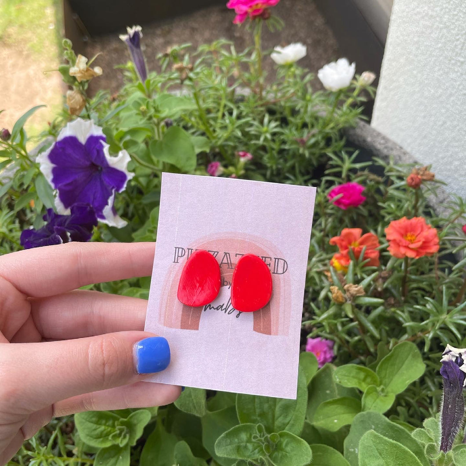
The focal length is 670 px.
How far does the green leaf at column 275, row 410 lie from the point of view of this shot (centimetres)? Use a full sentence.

The green leaf at column 275, row 410 is at a depth of 30.7 centimetres.

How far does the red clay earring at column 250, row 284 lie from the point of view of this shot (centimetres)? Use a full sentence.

The red clay earring at column 250, row 284 is at a depth of 26.6 centimetres.

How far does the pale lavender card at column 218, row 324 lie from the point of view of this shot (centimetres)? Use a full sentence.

The pale lavender card at column 218, row 324 is at a depth of 26.8 centimetres.

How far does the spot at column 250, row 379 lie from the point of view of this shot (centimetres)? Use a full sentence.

The spot at column 250, row 379 is at a depth of 26.5 centimetres.

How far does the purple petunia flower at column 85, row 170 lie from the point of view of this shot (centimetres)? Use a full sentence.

The purple petunia flower at column 85, row 170 is at a depth of 37.5 centimetres.

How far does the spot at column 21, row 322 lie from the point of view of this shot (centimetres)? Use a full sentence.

The spot at column 21, row 322 is at a depth of 29.1 centimetres.

